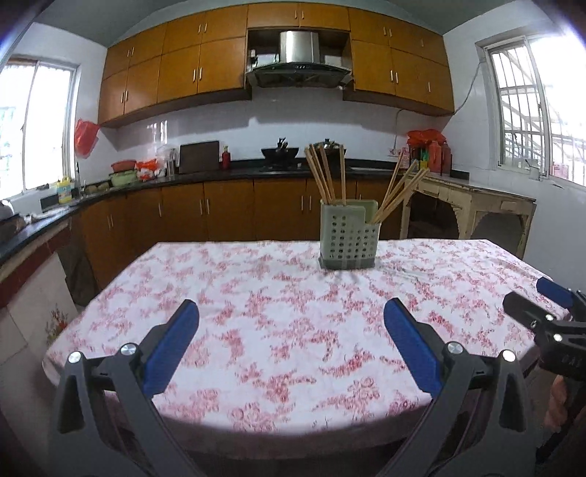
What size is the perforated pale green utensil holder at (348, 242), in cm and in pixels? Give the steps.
Real size ~ 16.1 cm
Edge pixels: (348, 269), (351, 199)
Size in the image = sqrt((351 - 348)**2 + (269 - 199)**2) = 70 px
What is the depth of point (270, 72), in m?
1.45
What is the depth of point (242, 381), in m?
0.23
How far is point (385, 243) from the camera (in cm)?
64.5
